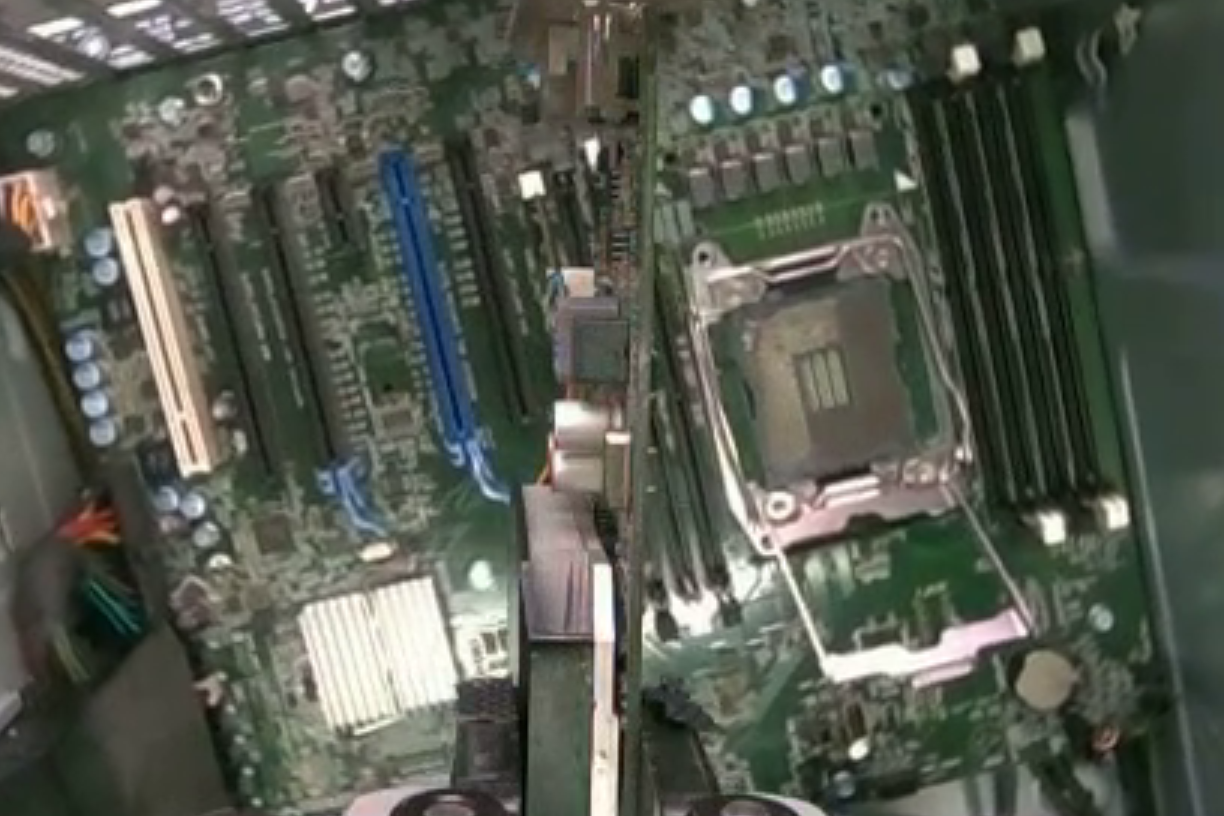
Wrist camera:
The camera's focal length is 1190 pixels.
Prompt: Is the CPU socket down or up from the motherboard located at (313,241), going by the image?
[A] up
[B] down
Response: [B] down

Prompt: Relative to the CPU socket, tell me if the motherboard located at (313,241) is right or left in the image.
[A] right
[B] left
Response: [B] left

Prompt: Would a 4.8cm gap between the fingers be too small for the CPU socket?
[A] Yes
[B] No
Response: [A] Yes

